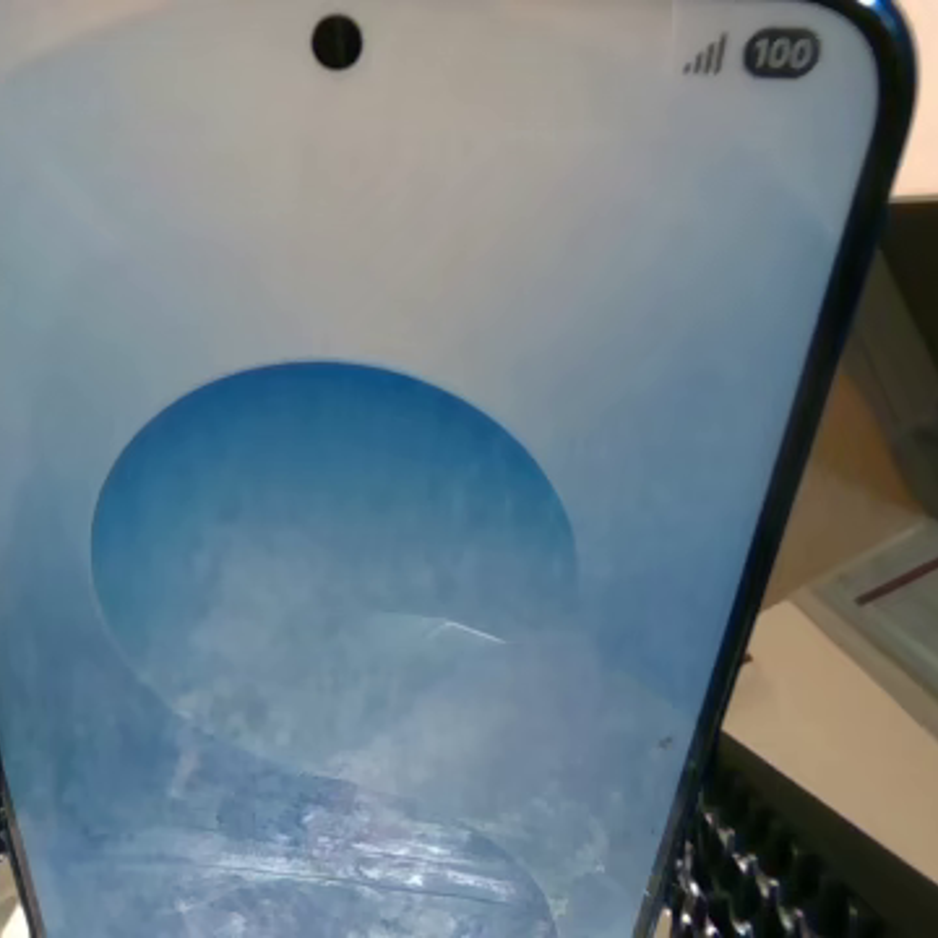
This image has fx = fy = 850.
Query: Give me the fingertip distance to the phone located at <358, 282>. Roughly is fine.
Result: About 2 in.
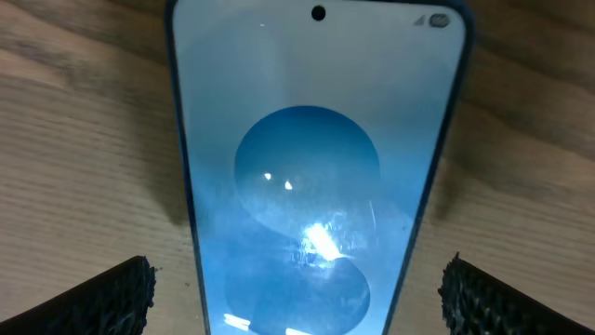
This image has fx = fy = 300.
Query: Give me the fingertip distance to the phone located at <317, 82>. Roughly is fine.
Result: About 2 in.
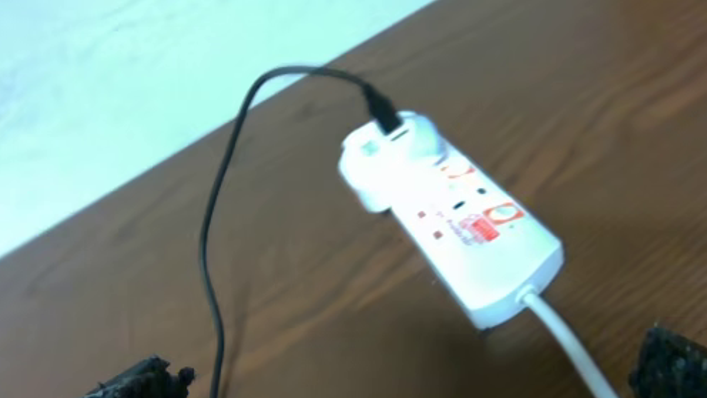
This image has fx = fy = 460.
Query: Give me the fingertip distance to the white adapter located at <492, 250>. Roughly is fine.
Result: About 7 in.
